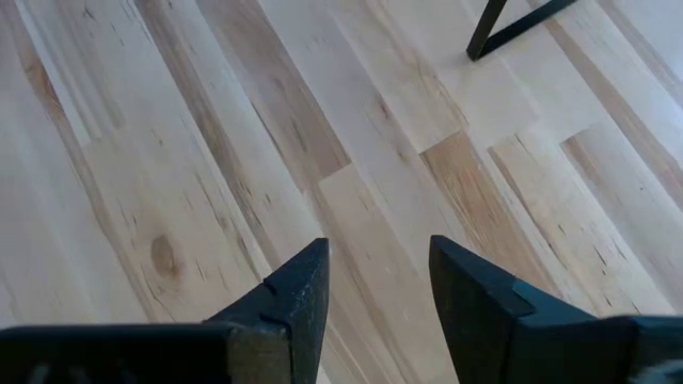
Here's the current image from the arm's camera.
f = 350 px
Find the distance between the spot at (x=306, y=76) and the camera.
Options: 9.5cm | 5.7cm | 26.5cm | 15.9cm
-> 26.5cm
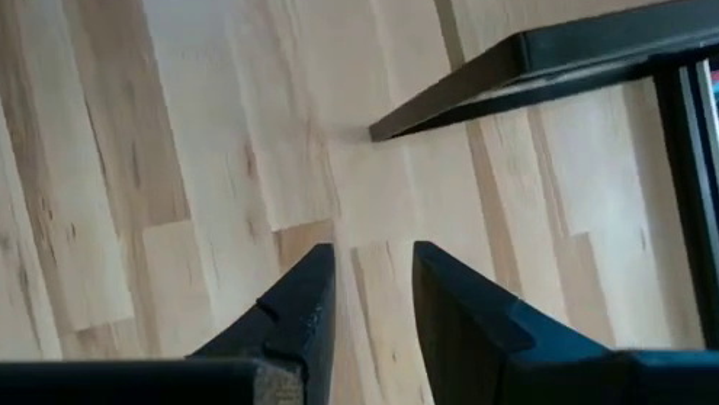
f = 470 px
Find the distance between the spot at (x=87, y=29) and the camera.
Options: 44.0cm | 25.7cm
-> 25.7cm
